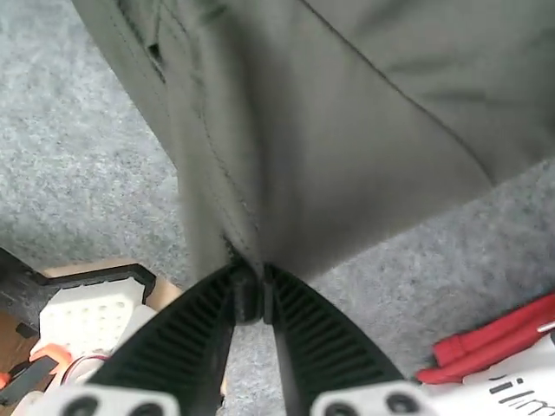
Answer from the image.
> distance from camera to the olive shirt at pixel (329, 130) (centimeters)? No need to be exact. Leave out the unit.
16
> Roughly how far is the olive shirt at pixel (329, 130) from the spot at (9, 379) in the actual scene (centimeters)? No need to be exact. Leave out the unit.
22
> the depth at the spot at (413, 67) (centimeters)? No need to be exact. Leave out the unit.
15
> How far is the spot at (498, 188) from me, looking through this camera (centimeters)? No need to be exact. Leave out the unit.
18
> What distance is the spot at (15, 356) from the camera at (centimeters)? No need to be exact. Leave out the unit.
23
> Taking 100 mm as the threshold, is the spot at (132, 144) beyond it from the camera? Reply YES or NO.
YES
